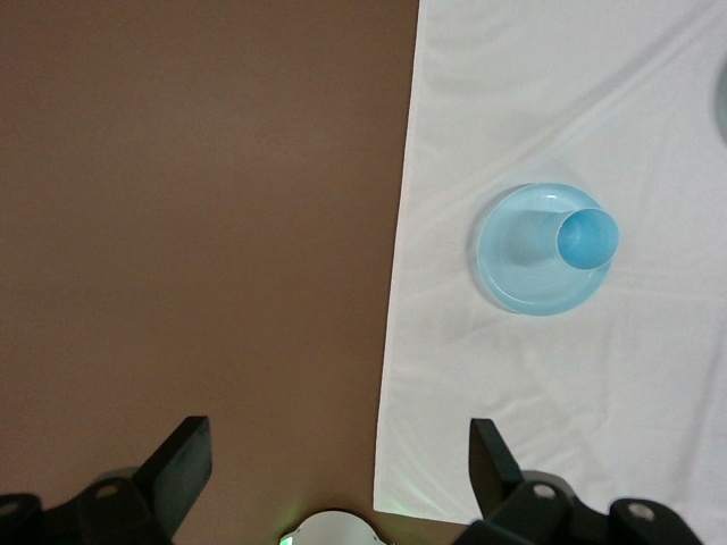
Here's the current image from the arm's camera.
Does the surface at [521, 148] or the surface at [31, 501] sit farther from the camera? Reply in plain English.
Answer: The surface at [521, 148] is further.
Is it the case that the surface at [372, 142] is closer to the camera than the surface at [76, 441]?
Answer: yes
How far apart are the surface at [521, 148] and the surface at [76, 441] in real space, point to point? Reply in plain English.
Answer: Roughly 823 mm.
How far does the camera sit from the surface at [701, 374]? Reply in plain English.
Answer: About 641 mm.
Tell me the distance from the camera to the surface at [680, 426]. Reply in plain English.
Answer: The depth is 658 mm.
